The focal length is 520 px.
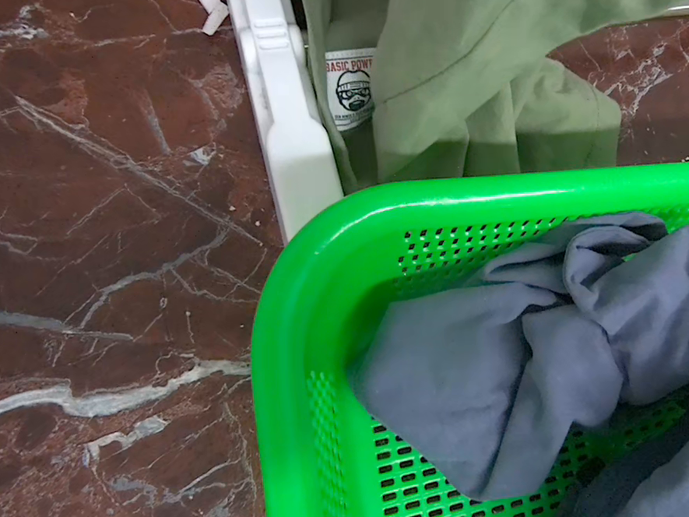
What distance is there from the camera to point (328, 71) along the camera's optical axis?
29.3 cm

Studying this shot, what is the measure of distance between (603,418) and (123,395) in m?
0.237

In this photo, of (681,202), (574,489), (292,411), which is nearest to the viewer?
(292,411)

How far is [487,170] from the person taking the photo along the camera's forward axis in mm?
289

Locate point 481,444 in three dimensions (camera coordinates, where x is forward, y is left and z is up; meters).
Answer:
(0.249, -0.068, -0.086)

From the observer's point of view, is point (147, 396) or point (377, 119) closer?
point (377, 119)

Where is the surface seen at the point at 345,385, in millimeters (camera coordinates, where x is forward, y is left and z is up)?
(282, -3, -63)

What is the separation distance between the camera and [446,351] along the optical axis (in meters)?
0.242

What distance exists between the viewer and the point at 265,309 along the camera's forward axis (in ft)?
0.676

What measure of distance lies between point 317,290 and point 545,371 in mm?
109

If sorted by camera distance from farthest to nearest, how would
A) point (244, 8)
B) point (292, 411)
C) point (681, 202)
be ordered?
point (244, 8) > point (681, 202) > point (292, 411)

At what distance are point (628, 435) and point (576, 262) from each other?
0.350ft

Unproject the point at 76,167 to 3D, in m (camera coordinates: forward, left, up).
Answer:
(0.319, 0.134, 0.045)

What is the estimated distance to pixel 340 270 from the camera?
0.730ft

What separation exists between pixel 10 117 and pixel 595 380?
32.3cm

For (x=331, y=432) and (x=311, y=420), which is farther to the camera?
(x=331, y=432)

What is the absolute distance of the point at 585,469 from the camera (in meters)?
0.280

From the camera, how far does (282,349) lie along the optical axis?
20.5 centimetres

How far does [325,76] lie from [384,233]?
105 millimetres

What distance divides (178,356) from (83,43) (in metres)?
0.173

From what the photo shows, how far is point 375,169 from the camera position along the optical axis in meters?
0.298

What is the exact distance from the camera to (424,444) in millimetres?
249
